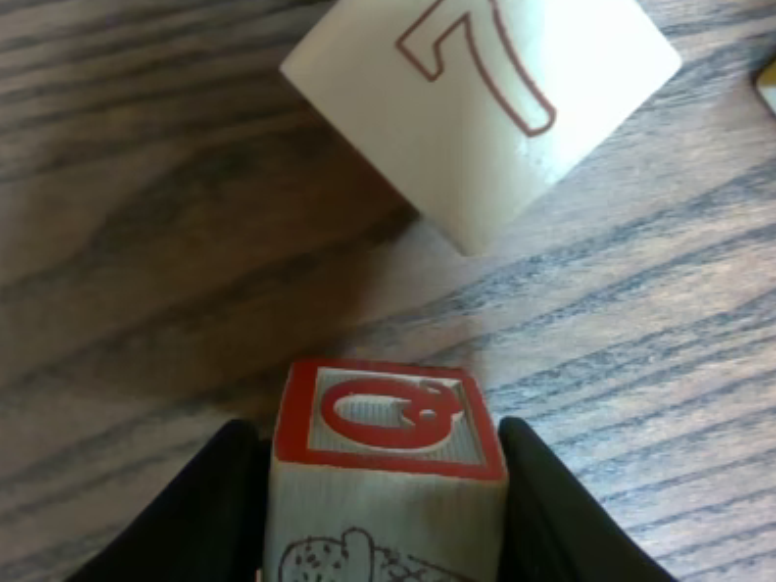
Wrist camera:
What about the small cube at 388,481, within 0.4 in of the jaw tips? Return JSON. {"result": false}
